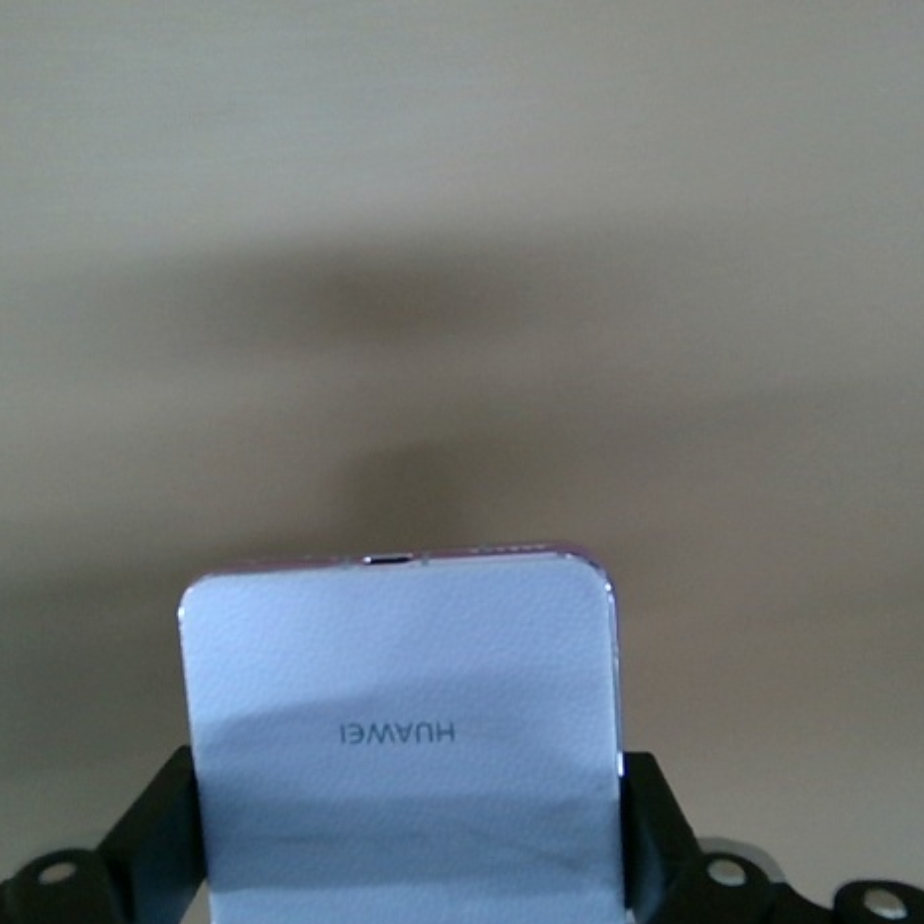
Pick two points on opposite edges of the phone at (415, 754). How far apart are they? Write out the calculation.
Real size ≈ 7.1 cm
Edges: (195, 764), (619, 746)
Size in pixels = √((619 - 195)² + (764 - 746)²) = 424 px
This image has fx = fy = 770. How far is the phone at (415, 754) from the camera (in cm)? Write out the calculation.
Depth = focal length · real size / size in pixels = 770 · 7.1 / 424 = 12.9 cm
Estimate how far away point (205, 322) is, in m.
0.219
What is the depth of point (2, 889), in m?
0.111
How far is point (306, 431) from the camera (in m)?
0.235
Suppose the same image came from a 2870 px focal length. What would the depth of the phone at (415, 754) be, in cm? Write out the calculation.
Depth = focal length · real size / size in pixels = 2870 · 7.1 / 424 = 48.1 cm
